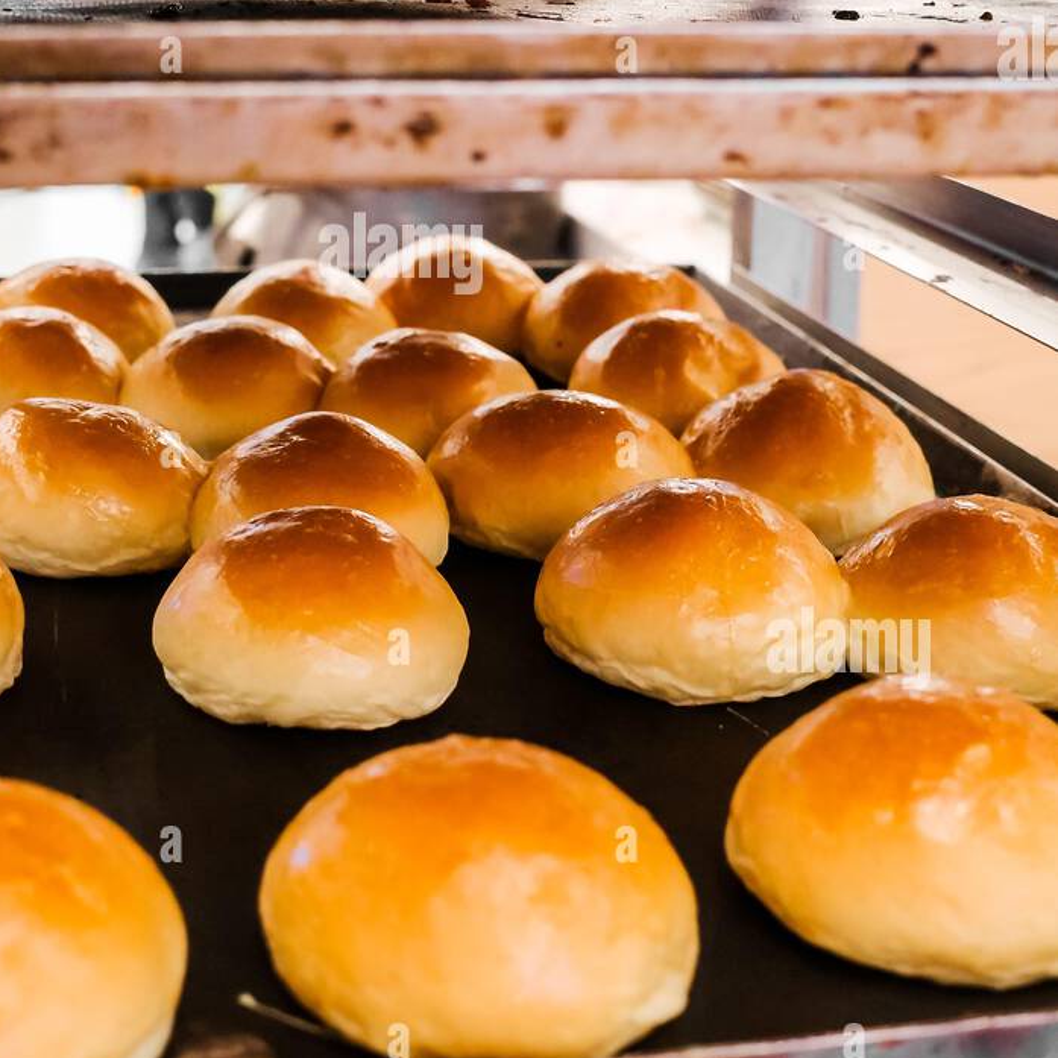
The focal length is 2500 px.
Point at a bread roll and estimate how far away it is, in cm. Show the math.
Location: (478, 908)
Opposite edges: (263, 882), (694, 934)
Apparent size = √((694 - 263)² + (934 - 882)²) = 434 px
Real size ≈ 9.0 cm
Distance = focal length × real size / apparent size = 2500 × 9.0 / 434 = 51.8 cm
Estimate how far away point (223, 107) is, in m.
0.47
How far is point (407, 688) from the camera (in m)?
0.61
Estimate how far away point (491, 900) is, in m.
0.52
